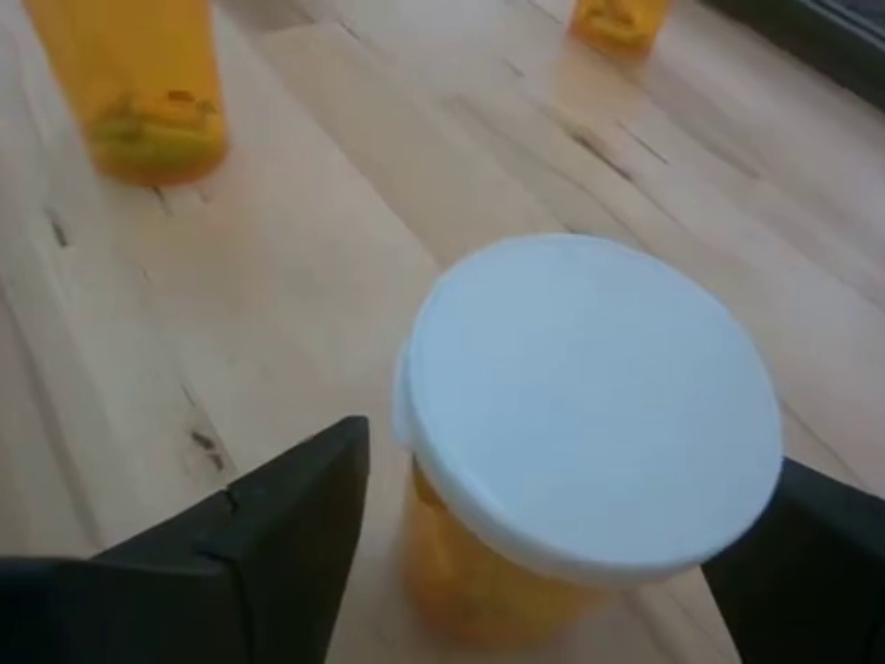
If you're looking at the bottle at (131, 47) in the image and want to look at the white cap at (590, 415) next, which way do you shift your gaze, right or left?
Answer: Right.
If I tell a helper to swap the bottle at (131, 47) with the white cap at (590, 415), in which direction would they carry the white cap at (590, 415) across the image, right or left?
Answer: Left.
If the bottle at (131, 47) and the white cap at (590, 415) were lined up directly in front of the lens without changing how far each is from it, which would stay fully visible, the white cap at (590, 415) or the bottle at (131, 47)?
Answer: The white cap.
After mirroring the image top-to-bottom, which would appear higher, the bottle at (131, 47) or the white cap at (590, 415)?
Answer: The white cap.
